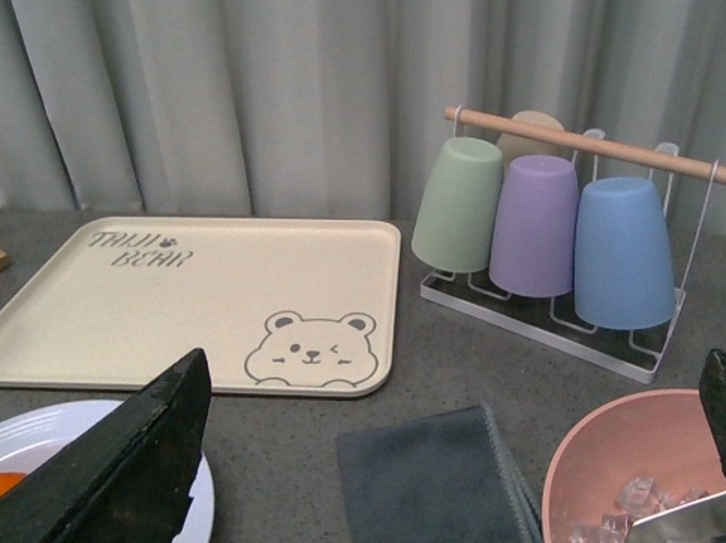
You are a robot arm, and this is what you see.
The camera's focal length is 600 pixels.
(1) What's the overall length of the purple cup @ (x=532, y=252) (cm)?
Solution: 11.8
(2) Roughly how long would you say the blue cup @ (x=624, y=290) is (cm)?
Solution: 11.8
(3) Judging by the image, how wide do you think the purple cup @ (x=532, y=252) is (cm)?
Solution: 6.4
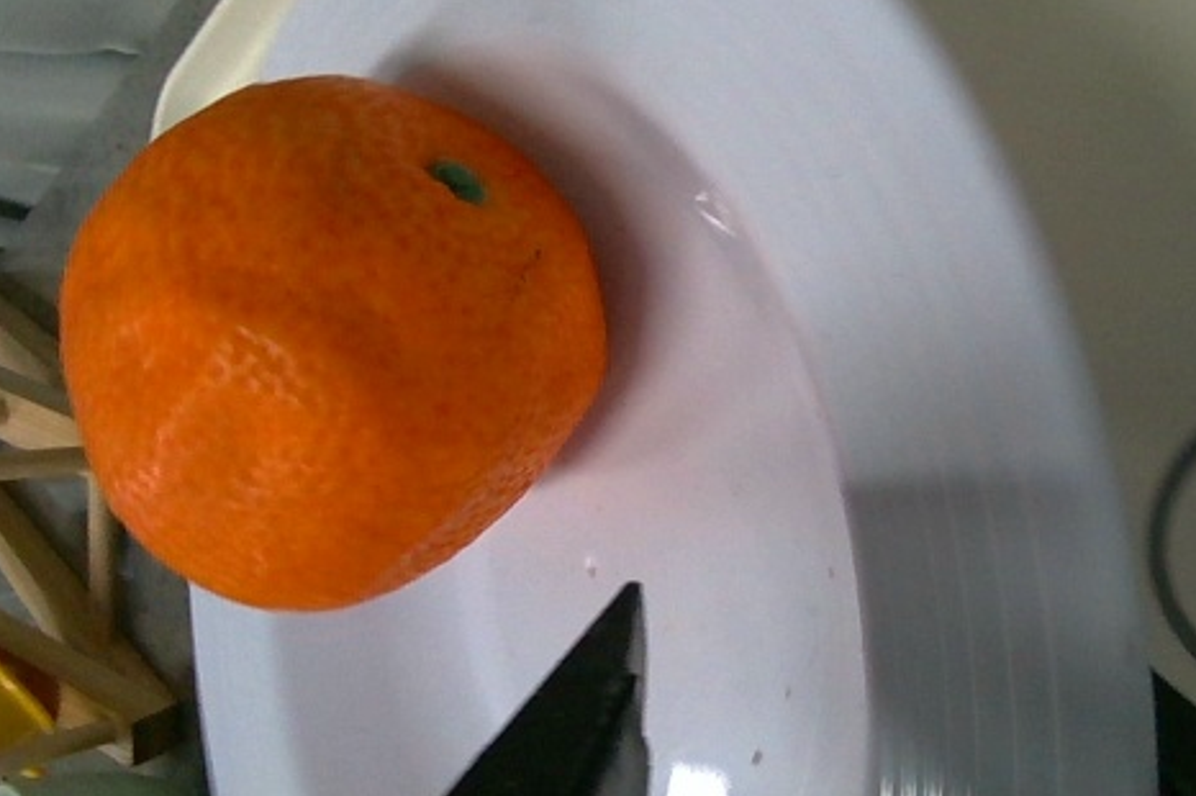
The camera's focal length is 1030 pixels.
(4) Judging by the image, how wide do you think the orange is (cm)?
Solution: 7.5
